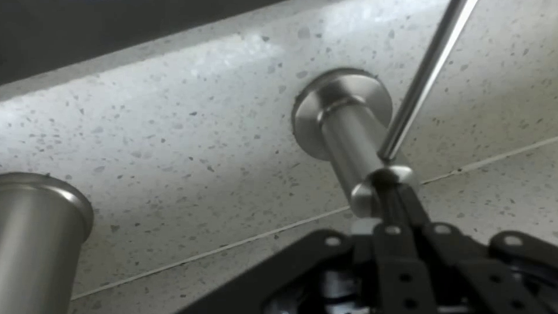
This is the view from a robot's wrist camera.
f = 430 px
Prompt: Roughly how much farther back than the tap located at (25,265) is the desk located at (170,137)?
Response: approx. 2.8 cm

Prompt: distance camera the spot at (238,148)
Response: approx. 21.6 cm

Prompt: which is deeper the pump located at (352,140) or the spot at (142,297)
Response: the spot at (142,297)

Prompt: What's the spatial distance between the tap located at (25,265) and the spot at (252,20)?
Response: approx. 13.5 cm

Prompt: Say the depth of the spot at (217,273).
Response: approx. 24.6 cm

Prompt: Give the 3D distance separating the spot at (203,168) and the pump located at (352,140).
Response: approx. 8.0 cm

